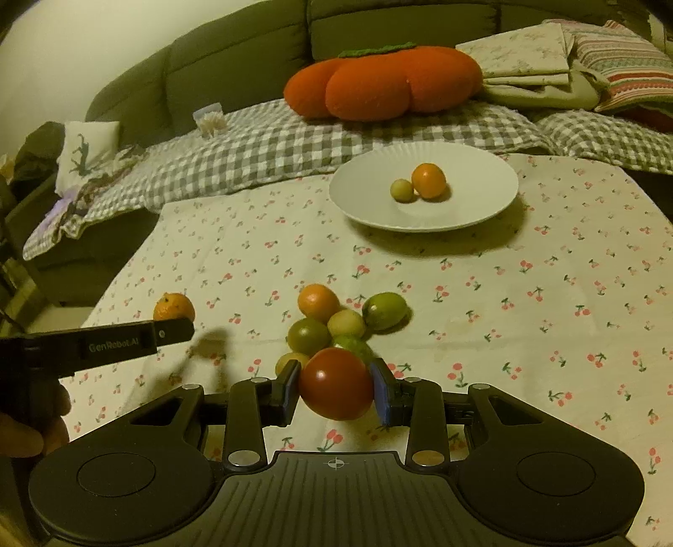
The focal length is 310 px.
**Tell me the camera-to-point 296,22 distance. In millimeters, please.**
719 millimetres

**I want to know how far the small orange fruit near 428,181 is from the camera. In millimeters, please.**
322 millimetres

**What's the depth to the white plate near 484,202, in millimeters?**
292 millimetres

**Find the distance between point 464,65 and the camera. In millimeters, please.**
373 millimetres

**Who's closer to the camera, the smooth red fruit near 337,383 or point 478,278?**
the smooth red fruit near 337,383

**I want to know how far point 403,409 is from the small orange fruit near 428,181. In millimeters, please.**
290 millimetres

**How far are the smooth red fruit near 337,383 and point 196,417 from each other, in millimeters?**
57 millimetres

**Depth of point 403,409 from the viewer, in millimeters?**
93 millimetres

